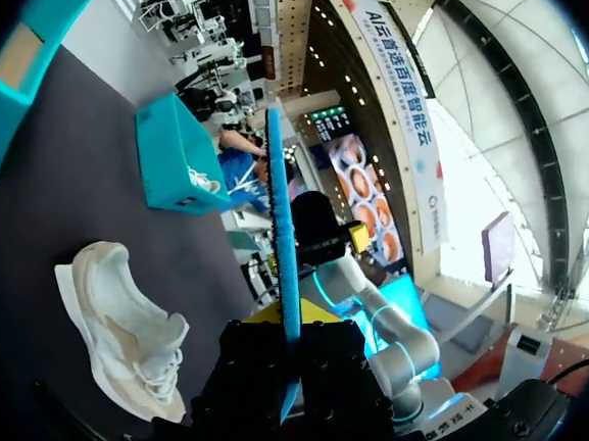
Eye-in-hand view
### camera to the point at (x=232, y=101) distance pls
Looks like 15.8 ft.

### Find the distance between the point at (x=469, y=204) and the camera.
It's about 15.0 ft away.

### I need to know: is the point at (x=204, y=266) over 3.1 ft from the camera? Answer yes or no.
No.

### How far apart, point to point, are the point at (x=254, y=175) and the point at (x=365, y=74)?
Looks like 19.3 ft.

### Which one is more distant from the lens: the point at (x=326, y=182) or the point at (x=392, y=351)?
Farther: the point at (x=326, y=182)

